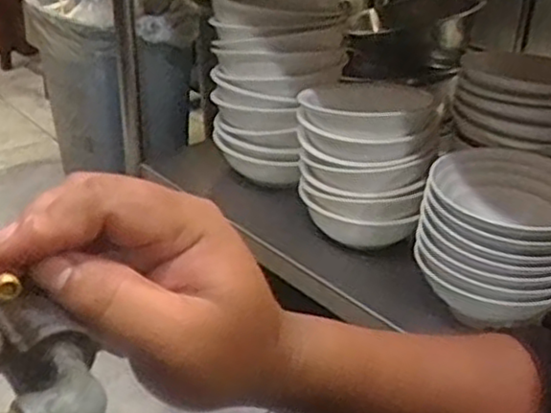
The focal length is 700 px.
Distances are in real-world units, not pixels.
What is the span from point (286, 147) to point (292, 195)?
0.13 m

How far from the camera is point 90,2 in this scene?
1.57 metres

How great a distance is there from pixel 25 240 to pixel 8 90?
2.31 m

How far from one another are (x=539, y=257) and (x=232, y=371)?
697 mm

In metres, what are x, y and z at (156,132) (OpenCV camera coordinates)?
(-0.272, -0.169, 1.632)

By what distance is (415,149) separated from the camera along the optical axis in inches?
41.59

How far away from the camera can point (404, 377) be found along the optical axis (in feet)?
1.10

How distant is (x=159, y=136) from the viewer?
163.8 centimetres

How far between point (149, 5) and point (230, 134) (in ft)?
1.77

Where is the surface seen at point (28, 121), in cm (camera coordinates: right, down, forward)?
(-74.2, -25.6, 215.3)

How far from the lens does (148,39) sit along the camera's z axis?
56.31 inches

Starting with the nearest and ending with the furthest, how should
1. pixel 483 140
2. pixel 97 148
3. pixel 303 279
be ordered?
pixel 483 140, pixel 303 279, pixel 97 148

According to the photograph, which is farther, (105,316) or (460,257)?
(460,257)

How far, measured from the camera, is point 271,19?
1.20 m

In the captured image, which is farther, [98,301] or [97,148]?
[97,148]

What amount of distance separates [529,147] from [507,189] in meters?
0.07

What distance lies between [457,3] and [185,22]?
0.62 meters

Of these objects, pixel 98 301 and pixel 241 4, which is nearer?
pixel 98 301

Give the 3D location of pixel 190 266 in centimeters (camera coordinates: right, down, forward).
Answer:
(-3.1, 2.2, 25.9)

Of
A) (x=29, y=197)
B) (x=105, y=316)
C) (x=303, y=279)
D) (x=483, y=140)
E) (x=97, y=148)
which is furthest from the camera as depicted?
(x=29, y=197)

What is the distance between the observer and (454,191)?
1.02m

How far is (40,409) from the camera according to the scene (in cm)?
20.6

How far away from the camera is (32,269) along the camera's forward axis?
0.827 ft
